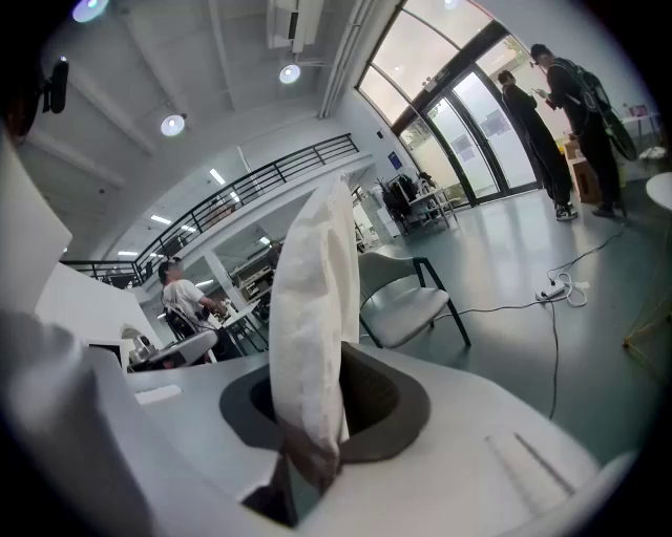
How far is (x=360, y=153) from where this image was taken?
156.46 inches

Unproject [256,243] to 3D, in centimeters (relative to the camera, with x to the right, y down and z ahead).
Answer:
(-260.9, -73.0, 505.6)

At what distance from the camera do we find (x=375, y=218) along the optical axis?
492.0 centimetres

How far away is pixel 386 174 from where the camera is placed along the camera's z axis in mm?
3993

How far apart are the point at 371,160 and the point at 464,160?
100.33 inches

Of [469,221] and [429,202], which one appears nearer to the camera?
[469,221]

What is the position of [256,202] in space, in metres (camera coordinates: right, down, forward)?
(-1.856, -1.508, 3.473)

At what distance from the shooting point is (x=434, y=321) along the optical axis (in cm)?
116.2

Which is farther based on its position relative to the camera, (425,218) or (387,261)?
(425,218)

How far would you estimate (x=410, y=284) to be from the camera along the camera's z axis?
73.17 inches

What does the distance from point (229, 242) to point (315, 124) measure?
173.61 inches

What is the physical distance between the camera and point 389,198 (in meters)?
3.80

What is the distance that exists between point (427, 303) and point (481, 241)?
172.0 cm

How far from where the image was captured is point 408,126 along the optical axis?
2769 millimetres

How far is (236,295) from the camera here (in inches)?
140.75

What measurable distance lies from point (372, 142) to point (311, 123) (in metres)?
2.03

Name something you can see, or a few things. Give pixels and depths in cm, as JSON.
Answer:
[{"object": "chair", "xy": [404, 298], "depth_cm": 90.6}]

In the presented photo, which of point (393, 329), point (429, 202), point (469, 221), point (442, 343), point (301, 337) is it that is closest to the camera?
point (301, 337)
